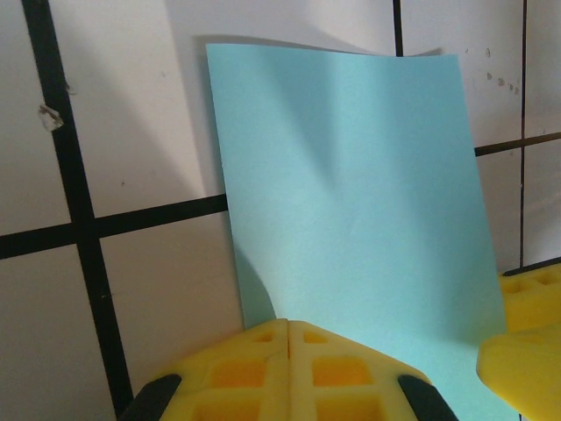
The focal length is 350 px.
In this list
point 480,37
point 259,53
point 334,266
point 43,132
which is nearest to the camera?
point 43,132

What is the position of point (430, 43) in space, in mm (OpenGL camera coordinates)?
(54, 61, -123)

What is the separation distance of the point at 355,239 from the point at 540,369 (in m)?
0.064

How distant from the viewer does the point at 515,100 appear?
0.167 meters

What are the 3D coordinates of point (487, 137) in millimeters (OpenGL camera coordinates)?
(93, 34, -154)

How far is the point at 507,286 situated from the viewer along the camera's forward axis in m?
0.143

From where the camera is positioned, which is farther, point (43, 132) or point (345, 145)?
point (345, 145)

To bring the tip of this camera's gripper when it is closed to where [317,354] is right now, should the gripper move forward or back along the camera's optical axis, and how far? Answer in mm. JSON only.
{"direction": "back", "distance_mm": 22}

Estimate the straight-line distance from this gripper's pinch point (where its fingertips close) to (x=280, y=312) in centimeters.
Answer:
0.7

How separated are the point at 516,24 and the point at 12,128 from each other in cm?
20.1

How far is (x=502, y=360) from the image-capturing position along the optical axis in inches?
4.25

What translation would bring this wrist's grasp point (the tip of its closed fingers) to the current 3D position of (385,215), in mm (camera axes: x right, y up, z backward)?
(34, 33, -22)

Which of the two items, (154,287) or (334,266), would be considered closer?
(154,287)

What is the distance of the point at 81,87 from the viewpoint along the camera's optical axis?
6.3cm

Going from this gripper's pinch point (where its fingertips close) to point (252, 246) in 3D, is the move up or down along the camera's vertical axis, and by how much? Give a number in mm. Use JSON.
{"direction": "up", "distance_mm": 26}

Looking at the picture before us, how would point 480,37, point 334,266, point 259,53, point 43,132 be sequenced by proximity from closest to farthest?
point 43,132, point 259,53, point 334,266, point 480,37

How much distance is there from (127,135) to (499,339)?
12.4cm

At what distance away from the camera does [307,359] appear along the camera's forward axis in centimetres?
7.1

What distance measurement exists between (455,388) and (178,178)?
0.152m

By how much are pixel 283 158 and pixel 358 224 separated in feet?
0.115

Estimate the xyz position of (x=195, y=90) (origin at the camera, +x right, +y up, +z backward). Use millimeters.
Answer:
(-18, 27, -75)

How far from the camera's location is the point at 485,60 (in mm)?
147

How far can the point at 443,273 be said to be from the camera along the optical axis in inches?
5.34

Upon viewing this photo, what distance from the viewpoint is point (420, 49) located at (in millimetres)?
120

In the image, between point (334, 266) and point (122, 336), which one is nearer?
point (122, 336)

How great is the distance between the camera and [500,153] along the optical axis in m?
0.162
